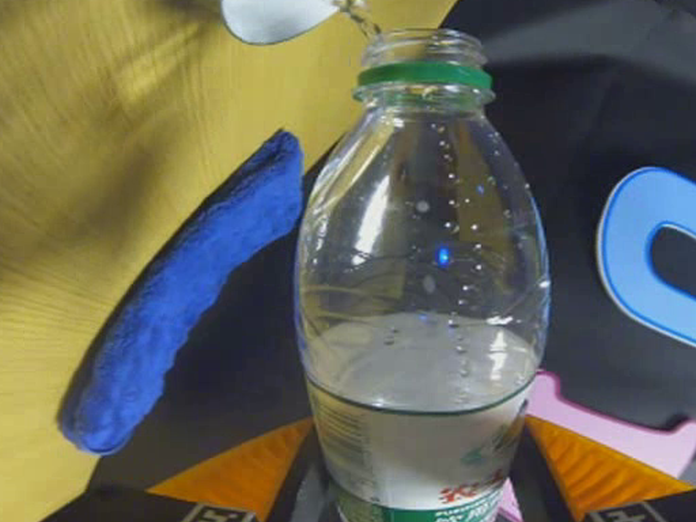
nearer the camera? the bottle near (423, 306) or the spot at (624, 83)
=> the bottle near (423, 306)
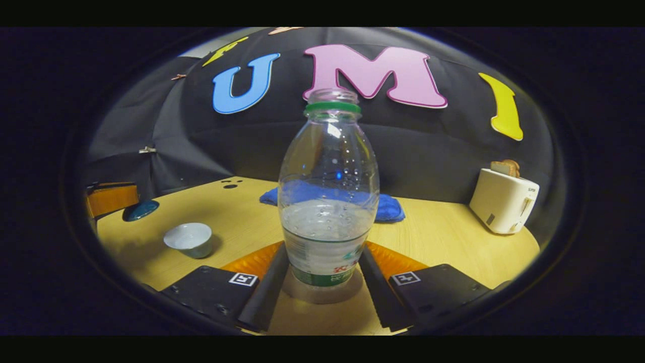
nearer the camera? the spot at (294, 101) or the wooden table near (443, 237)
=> the wooden table near (443, 237)
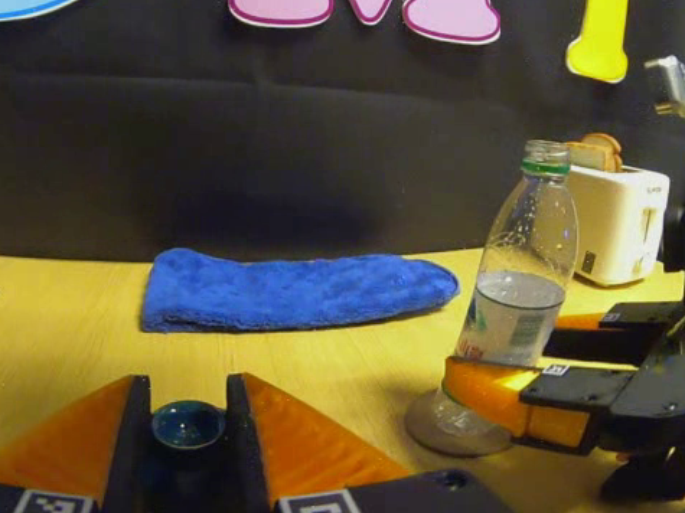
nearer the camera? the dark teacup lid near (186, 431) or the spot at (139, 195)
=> the dark teacup lid near (186, 431)
